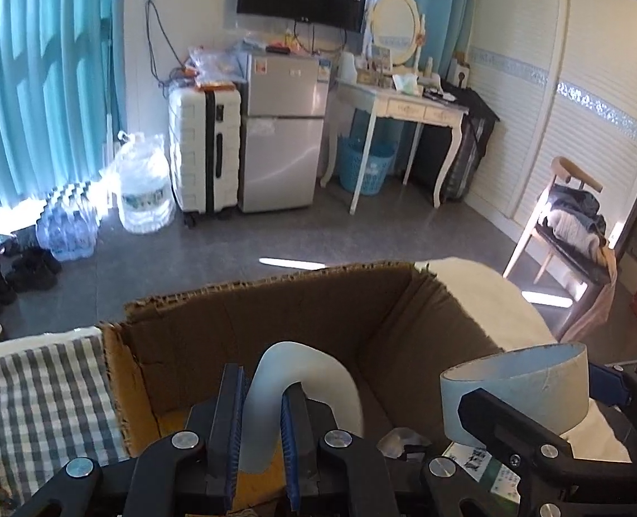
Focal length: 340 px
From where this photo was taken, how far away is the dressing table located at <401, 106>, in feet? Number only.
5.4
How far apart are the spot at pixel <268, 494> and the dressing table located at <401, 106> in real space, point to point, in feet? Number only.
5.9
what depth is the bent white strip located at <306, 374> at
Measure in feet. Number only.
0.3
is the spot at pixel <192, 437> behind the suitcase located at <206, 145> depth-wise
No.
